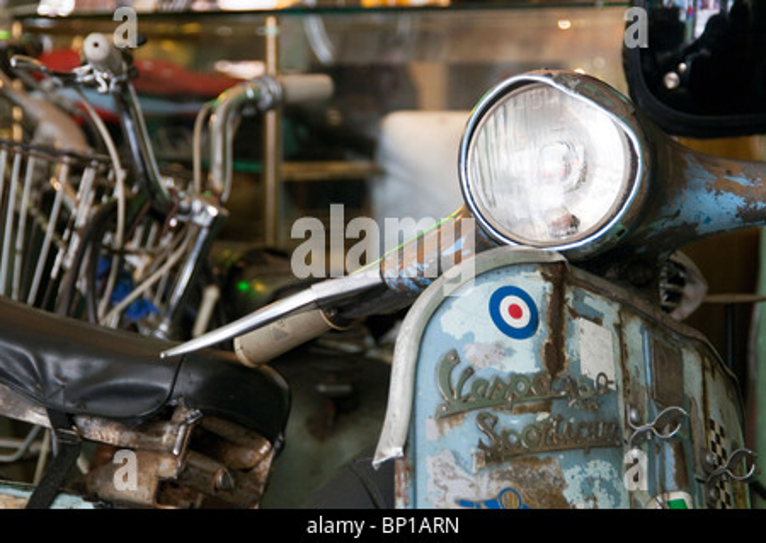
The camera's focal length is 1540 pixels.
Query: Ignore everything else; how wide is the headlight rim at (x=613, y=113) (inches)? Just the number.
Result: 6.1
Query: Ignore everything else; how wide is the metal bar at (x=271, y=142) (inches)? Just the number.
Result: 1.1
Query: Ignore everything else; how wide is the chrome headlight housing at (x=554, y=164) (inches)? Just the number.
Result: 6.2
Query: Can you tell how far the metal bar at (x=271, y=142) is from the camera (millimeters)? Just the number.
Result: 2700
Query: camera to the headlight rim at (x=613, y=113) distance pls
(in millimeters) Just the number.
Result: 1242
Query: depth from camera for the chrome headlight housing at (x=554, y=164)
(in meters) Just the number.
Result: 1.278
